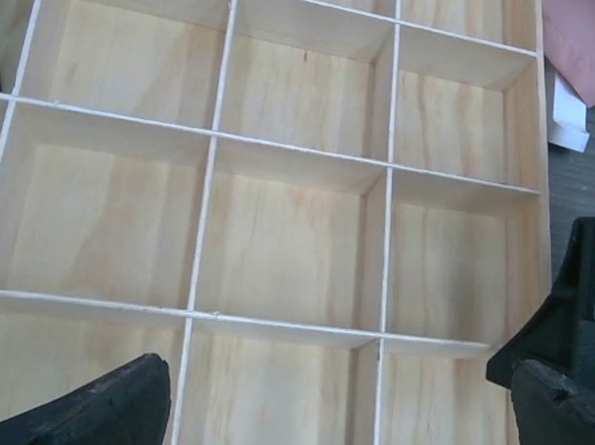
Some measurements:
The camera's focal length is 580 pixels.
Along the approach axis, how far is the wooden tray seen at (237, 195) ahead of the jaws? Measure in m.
0.210 m
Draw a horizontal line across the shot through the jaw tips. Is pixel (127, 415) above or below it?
below
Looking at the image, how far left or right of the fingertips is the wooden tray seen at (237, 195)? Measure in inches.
left by 2.8 in
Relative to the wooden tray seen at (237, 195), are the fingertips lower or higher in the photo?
lower
